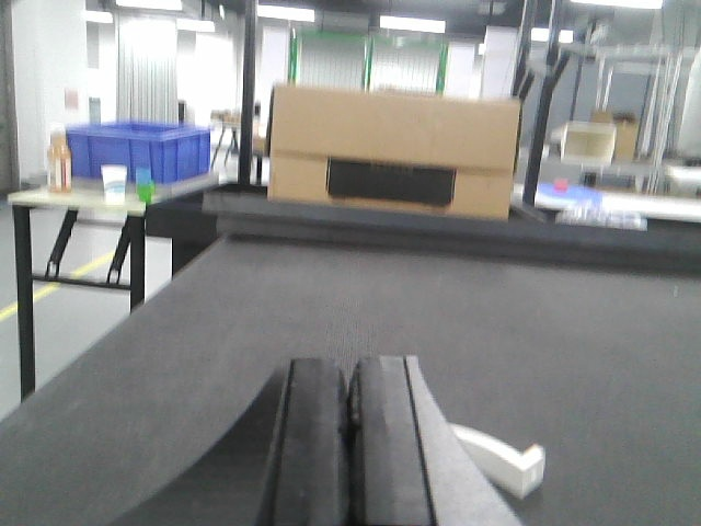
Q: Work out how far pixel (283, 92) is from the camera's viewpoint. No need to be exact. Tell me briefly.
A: Looks like 101 cm.
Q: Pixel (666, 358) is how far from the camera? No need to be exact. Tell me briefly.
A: The camera is 62 cm from pixel (666, 358).
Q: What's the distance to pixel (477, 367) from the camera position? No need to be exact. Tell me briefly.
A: Roughly 56 cm from the viewpoint.
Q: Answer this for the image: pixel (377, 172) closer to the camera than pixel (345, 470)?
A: no
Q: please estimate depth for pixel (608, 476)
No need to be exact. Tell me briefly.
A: 40 cm from the camera.
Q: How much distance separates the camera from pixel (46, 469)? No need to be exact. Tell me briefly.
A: Somewhere near 37 cm.
